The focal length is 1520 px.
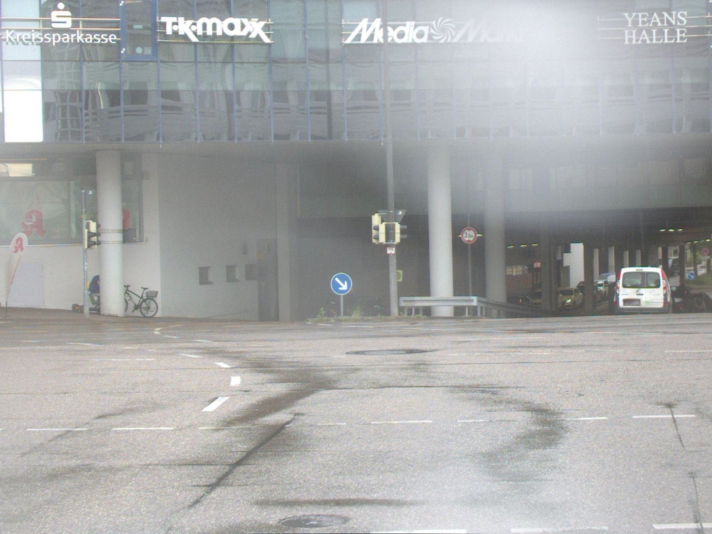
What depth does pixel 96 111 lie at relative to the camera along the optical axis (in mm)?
46913

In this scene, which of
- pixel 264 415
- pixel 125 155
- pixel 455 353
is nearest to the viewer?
pixel 264 415

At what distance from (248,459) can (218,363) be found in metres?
10.2

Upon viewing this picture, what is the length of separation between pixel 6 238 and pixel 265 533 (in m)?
45.5

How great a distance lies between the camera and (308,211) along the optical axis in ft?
208

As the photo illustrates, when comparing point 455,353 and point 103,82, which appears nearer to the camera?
point 455,353

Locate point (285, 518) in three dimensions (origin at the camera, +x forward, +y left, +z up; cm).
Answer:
(800, 37, -131)

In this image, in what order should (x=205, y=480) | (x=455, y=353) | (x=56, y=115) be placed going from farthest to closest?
(x=56, y=115) > (x=455, y=353) > (x=205, y=480)

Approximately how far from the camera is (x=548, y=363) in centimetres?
1895

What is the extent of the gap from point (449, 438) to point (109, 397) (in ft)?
16.9

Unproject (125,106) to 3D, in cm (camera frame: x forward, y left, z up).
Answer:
(4754, 720, 497)

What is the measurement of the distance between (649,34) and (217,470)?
4195 centimetres

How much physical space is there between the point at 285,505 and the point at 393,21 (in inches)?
1642

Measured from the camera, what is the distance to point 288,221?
206 feet

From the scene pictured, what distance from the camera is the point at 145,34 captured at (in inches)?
1871

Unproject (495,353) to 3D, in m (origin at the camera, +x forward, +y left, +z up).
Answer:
(21.18, -1.94, -1.20)

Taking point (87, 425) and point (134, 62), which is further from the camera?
point (134, 62)

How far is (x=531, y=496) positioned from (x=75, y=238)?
4484 cm

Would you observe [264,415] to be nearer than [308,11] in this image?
Yes

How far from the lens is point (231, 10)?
163 ft

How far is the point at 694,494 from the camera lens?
8.45m

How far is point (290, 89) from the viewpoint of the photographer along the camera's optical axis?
1924 inches

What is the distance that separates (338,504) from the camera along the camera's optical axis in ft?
27.6
